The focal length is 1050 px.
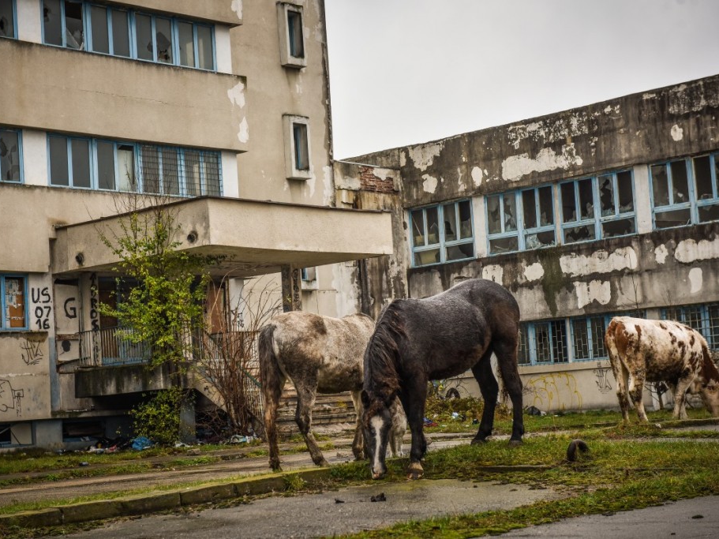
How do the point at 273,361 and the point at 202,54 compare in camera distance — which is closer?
the point at 273,361

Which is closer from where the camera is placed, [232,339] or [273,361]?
[273,361]

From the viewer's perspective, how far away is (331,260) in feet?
96.1

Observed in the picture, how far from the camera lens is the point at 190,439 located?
2413 centimetres

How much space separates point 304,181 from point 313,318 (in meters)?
19.1

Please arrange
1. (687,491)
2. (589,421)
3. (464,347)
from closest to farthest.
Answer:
(687,491) → (464,347) → (589,421)

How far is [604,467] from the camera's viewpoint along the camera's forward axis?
35.3ft

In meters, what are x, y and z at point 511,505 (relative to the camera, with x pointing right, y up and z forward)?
(1.29, -2.01, 8.98)

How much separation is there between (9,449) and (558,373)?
1555cm

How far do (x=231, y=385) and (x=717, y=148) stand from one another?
47.8 feet

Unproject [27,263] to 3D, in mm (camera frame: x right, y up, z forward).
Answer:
(-8190, 136, 25789)

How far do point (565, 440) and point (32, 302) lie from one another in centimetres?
1635

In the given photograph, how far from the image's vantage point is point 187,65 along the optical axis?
1177 inches

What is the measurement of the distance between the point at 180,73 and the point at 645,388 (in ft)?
49.4

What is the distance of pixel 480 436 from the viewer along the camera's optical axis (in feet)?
48.2

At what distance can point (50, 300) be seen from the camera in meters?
26.2

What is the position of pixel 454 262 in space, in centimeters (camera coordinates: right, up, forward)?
(307, 23, 3408)

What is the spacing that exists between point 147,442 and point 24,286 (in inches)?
203

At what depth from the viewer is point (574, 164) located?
3128 centimetres

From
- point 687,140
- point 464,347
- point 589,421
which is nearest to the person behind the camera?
point 464,347

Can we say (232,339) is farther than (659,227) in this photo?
No

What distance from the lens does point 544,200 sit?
3224 cm

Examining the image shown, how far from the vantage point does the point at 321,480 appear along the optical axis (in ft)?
38.6
